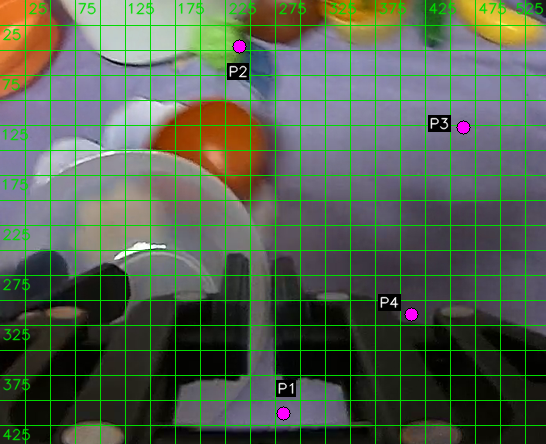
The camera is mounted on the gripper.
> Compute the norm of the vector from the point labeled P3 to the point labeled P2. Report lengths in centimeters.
14.4
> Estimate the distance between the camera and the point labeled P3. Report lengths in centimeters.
29.4
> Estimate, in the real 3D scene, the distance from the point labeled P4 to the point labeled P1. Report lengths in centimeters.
7.4
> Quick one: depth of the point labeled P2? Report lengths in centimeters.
33.9
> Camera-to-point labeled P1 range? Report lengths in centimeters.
25.6
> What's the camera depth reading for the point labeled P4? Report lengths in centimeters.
26.1
